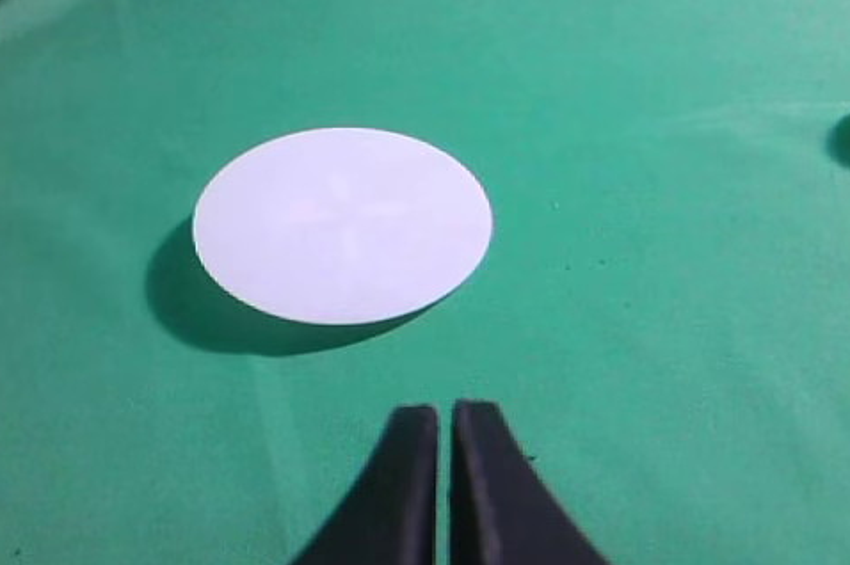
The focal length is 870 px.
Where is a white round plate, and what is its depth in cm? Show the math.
Pixel: (331, 226)
Endpoints: (194, 226), (491, 226)
Span in pixels = 491 − 194 = 297 px
Actual span ≈ 10.8 cm
Depth = focal length × actual span ÷ span in pixels = 870 × 10.8 ÷ 297 = 31.6 cm
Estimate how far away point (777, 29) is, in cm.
40.1
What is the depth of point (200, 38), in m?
0.449
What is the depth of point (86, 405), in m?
0.272
